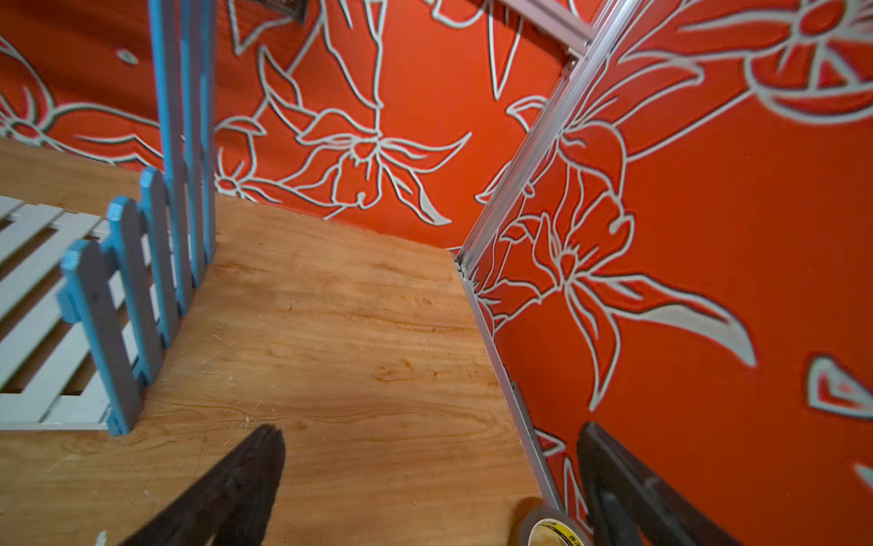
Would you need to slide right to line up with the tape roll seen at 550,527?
yes
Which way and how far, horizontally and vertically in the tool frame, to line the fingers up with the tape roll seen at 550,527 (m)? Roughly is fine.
0.13 to the right and 0.28 down
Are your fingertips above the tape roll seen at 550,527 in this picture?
yes
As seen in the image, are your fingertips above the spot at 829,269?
no
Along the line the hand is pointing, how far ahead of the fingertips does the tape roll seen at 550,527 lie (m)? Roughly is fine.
0.11
